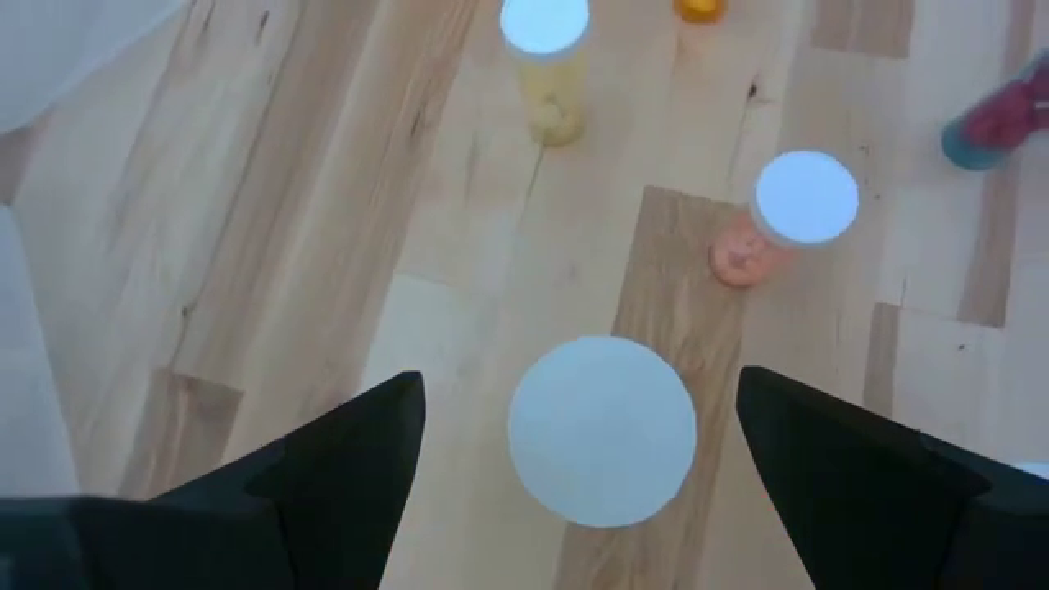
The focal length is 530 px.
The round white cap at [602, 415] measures 4.5 cm across.
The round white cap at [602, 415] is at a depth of 12.8 cm.
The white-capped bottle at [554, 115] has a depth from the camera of 19.4 cm.
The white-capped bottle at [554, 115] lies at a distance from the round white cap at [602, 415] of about 11.6 cm.
